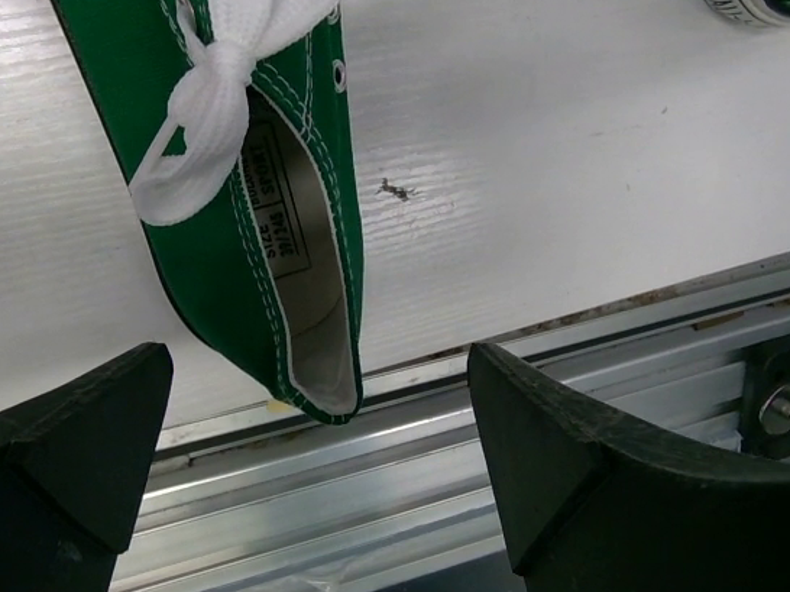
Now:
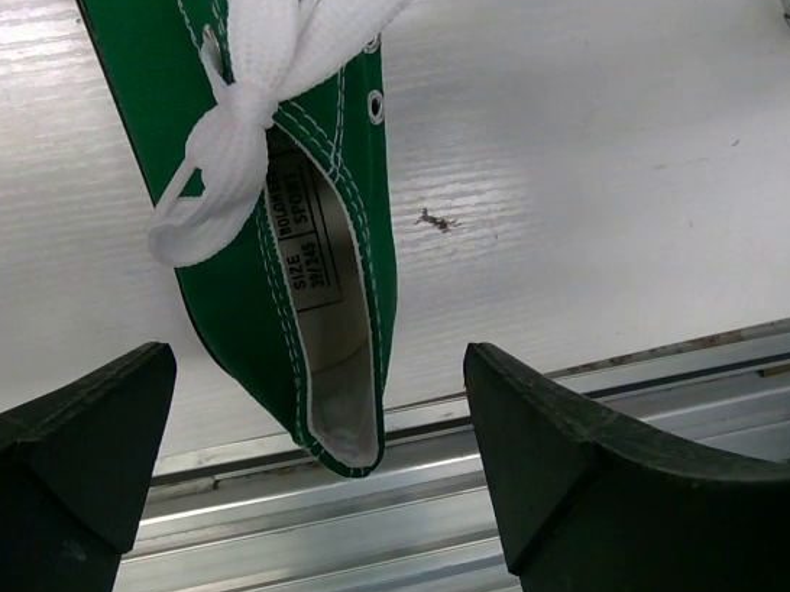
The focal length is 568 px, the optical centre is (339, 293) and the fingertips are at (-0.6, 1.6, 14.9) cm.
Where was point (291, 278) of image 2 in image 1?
[263, 245]
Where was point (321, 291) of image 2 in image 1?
[290, 259]
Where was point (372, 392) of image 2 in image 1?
[348, 344]
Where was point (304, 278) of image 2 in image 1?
[273, 247]
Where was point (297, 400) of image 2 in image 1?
[277, 355]
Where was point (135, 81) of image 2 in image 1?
[103, 53]
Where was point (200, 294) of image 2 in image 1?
[175, 263]
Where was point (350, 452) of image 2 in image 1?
[330, 402]
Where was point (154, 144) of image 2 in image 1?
[124, 115]
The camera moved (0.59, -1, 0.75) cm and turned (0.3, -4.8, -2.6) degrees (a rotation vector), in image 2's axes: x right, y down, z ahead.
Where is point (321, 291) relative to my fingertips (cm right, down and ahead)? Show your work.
Same point in image 1: (290, 259)
Lens distortion: small
With the camera's turn undone = (290, 259) rotated by (-0.3, 4.8, 2.6) degrees = (339, 261)
Disparity in y = 261 - 291 = -30 px
Pixels from centre = 261 - 293 = -32 px
Depth = (focal length × move down - pixels from centre × move ahead) / disparity = (568 × (-1) - (-32) × 0.75) / (-30) = (-568 - (-24)) / (-30) = -544 / (-30) = 18.1 cm
Right of the camera = (x - centre x) × depth / focal length = (321 - 339) × 18.1 / 568 = -0.6 cm
Down from the camera = (y - centre y) × depth / focal length = (291 - 293) × 18.1 / 568 = -0.1 cm
From the fingertips = (right, down, depth) - fingertips = (-0.6, -0.1, 18.1) - (-0.6, 1.6, 14.9) = (0.0, -1.7, 3.2) cm
Is that point where the fingertips would close? no
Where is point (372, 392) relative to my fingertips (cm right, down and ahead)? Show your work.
Same point in image 1: (348, 344)
Lens distortion: small
With the camera's turn undone = (348, 344) rotated by (-0.3, 4.8, 2.6) degrees = (393, 349)
Disparity in y = 349 - 392 = -43 px
Pixels from centre = 349 - 293 = 56 px
Depth = (focal length × move down - pixels from centre × move ahead) / disparity = (568 × (-1) - 56 × 0.75) / (-43) = (-568 - 42) / (-43) = -610 / (-43) = 14.2 cm
Right of the camera = (x - centre x) × depth / focal length = (372 - 339) × 14.2 / 568 = 0.8 cm
Down from the camera = (y - centre y) × depth / focal length = (392 - 293) × 14.2 / 568 = 2.5 cm
From the fingertips = (right, down, depth) - fingertips = (0.8, 2.5, 14.2) - (-0.6, 1.6, 14.9) = (1.4, 0.9, -0.7) cm
Is that point where the fingertips would close? yes
